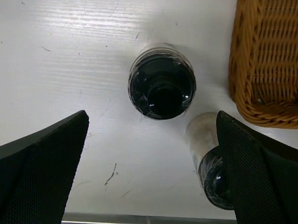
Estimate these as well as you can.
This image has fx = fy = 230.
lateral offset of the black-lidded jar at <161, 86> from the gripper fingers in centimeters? Right by 0.7 centimetres
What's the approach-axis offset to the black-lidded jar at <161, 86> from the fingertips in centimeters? Roughly 2.2 centimetres
